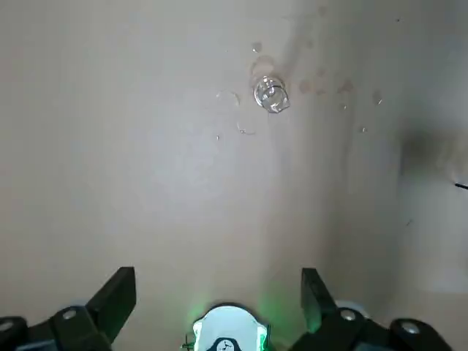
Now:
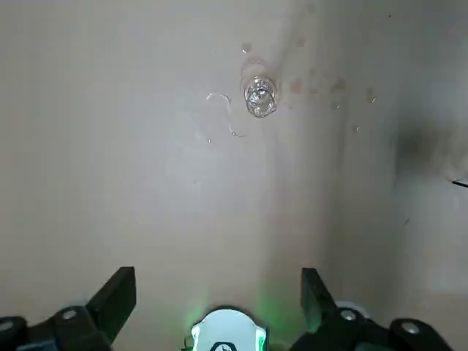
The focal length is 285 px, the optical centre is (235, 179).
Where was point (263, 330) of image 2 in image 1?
[264, 327]
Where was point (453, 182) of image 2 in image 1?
[455, 184]
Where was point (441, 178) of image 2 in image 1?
[444, 181]
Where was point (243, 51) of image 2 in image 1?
[254, 50]
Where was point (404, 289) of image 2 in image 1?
[404, 290]
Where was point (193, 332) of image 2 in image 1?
[195, 328]
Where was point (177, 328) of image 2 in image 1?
[178, 325]
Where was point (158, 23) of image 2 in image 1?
[170, 20]
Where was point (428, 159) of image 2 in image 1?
[431, 162]
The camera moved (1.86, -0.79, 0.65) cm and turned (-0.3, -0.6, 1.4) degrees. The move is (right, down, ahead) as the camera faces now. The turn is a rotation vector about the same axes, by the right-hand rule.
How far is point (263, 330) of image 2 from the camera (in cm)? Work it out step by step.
In image 1: (264, 327)
Lens distortion: small
Corrected for the turn = (264, 327) rotated by (0.3, 0.6, -1.4) degrees = (271, 324)
Shift in x = 271 - 263 = 8 px, too small to triangulate
Depth by eye ~ 70.8 cm
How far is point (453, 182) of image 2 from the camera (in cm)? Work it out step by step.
In image 1: (455, 184)
Lens distortion: small
Corrected for the turn = (455, 184) rotated by (0.3, 0.6, -1.4) degrees = (460, 177)
Shift in x = 460 - 453 = 7 px, too small to triangulate
Depth by eye ~ 55.9 cm
